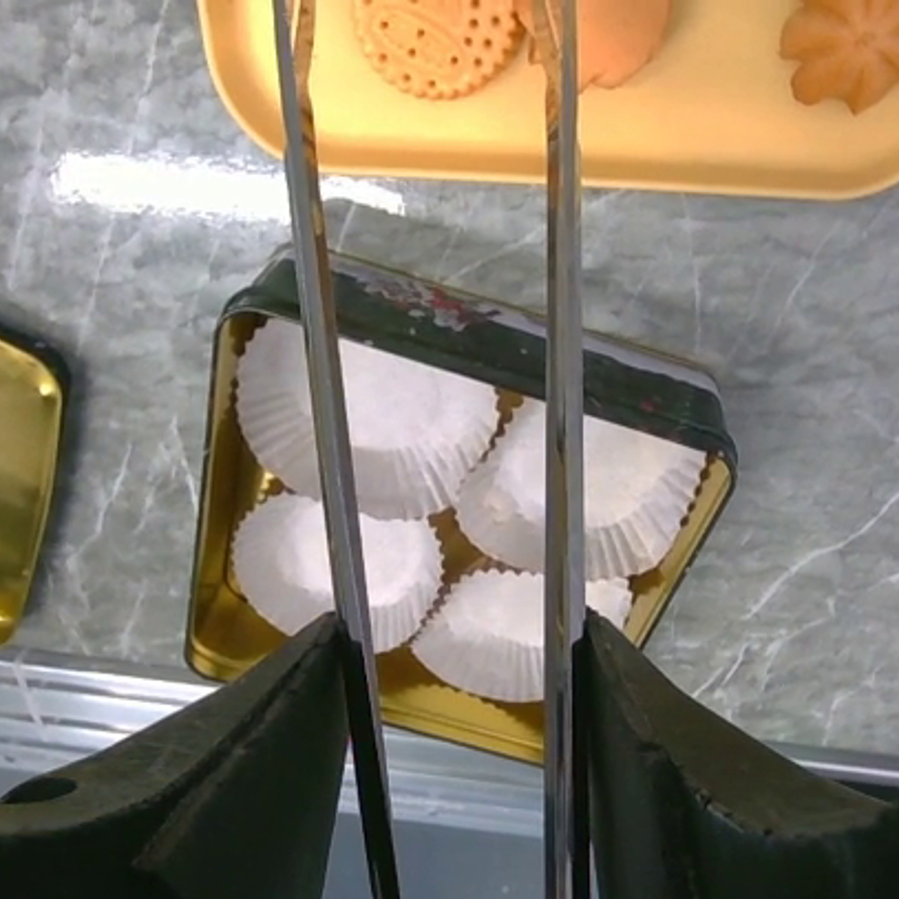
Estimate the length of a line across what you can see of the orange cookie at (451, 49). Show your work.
Actual size ≈ 4.3 cm
Edges: (363, 49), (513, 49)
Size in the image = 513 - 363 = 150 px
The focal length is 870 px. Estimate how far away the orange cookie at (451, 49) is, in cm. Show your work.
Distance = focal length · actual size / size in the image = 870 · 4.3 / 150 = 24.9 cm
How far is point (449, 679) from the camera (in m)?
0.388
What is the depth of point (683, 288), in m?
0.296
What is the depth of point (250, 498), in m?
0.332
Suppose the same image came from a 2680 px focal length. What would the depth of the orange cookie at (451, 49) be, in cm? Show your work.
Distance = focal length · actual size / size in the image = 2680 · 4.3 / 150 = 76.8 cm
